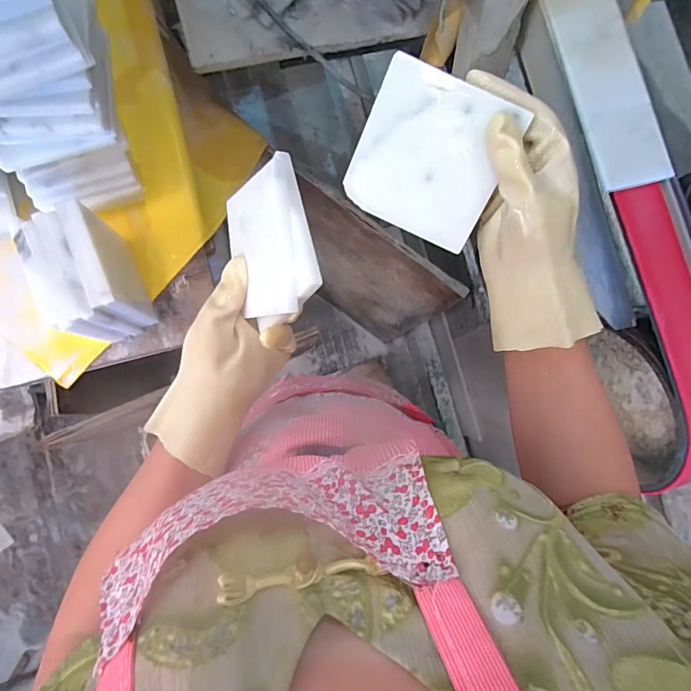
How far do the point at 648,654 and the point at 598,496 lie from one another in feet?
0.503

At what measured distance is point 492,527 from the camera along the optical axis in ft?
0.638

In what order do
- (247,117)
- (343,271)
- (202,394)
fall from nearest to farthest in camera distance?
1. (202,394)
2. (343,271)
3. (247,117)

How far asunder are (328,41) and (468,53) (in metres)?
0.197

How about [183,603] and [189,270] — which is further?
[189,270]

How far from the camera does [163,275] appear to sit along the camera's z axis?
1.536 ft

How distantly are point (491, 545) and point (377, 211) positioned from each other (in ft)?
0.759

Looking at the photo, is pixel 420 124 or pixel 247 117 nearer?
pixel 420 124

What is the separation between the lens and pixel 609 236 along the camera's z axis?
1.789 feet

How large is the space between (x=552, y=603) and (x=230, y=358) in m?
0.255

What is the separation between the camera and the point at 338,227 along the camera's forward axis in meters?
0.760

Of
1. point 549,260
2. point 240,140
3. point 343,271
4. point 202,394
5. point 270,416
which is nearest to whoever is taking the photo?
point 549,260

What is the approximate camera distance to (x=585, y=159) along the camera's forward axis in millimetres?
550

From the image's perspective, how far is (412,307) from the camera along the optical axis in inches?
33.92

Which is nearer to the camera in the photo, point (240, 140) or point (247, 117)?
point (240, 140)

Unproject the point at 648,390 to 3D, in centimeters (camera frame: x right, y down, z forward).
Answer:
(48.3, 7.1, 67.4)

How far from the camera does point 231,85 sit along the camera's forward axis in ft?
4.297

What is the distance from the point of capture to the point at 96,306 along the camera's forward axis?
1.186 feet

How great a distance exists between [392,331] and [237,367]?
79.2cm

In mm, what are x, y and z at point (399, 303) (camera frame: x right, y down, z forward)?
(116, -89, 905)

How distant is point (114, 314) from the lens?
39.2 cm

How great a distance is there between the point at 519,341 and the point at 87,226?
371 millimetres

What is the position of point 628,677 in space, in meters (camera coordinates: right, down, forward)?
(0.103, 0.120, 0.153)
